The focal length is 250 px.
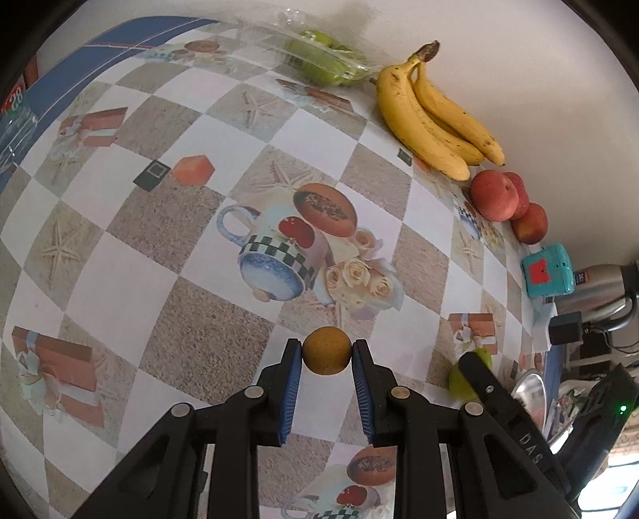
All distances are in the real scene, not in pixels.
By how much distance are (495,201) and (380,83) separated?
203mm

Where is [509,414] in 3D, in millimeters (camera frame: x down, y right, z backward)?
(80, 111, -99)

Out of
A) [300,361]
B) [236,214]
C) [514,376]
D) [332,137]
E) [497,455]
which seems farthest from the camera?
[514,376]

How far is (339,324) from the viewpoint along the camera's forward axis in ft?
0.54

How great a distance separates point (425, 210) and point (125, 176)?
0.27m

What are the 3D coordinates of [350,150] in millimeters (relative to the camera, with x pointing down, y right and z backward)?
(-121, 25, -204)

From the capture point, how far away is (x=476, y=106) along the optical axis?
255 mm

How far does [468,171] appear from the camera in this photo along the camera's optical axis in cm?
25.1

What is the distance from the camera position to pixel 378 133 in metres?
0.23

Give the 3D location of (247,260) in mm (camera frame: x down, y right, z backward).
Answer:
(-13, -48, -148)

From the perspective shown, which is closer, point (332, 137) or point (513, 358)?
point (332, 137)

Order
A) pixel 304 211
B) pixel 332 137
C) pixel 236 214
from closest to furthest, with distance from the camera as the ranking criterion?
pixel 236 214, pixel 304 211, pixel 332 137

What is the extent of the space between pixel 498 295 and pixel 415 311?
161 mm

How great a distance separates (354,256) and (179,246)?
0.12 m

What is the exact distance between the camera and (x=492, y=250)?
0.896 feet

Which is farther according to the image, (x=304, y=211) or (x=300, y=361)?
(x=304, y=211)

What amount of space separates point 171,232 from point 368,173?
0.554ft

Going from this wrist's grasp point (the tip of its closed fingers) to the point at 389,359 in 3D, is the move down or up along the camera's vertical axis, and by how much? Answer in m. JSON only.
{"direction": "down", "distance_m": 0.024}

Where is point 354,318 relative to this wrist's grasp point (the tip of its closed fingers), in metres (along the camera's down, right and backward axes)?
(-0.009, 0.022, -0.038)

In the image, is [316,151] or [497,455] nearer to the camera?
[497,455]

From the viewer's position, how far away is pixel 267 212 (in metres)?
0.16

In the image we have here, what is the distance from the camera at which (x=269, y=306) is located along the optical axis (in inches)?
5.80

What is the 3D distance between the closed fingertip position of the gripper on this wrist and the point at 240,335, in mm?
49

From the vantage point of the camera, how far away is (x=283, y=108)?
0.19m

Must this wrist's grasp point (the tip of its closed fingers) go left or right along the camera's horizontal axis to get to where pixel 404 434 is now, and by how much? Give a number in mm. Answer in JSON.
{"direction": "right", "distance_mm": 23}

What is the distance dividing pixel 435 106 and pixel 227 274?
309 mm

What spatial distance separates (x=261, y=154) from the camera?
0.17 metres
